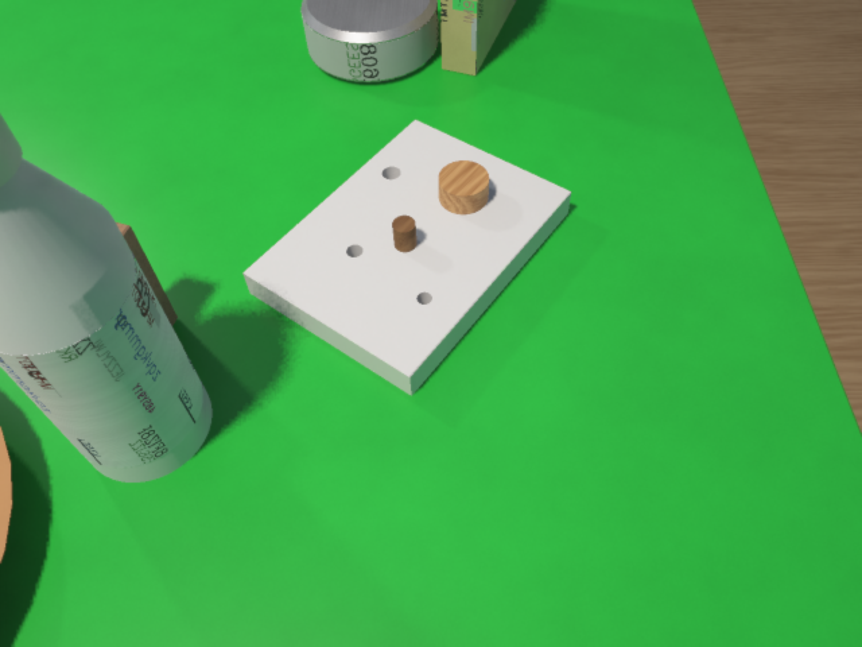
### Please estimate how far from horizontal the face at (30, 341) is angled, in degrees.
90

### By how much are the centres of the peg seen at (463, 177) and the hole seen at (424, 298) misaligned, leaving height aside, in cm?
6.8

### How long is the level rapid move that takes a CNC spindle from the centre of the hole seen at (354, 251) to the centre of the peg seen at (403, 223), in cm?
2.5

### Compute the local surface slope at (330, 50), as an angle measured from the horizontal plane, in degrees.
90

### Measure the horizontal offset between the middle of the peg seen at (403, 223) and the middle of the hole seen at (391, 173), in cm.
5.1

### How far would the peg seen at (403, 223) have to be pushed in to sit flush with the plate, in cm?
1.4

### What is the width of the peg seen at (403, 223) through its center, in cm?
1.1

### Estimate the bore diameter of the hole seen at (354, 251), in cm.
0.8

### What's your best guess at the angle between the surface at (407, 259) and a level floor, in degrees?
1

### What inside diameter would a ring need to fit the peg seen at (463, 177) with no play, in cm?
2.6

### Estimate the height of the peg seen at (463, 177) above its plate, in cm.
1.3

